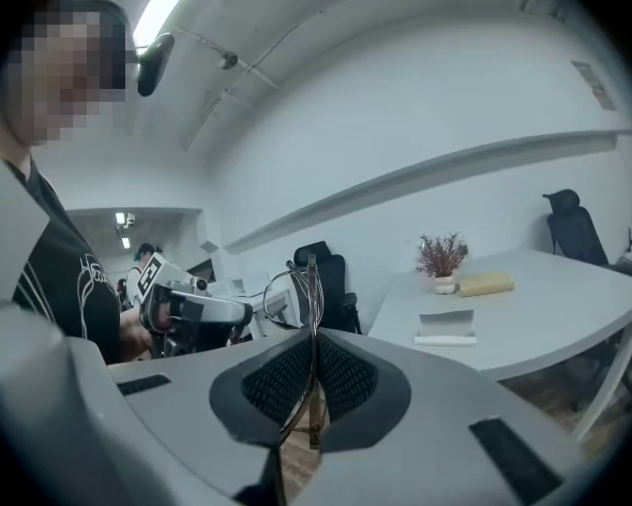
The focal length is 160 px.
The point at [451, 353] is at a depth of 0.28 m.
The point at [244, 181] is at a depth of 1.77 m.
The point at [375, 174] is at a depth of 1.04 m.
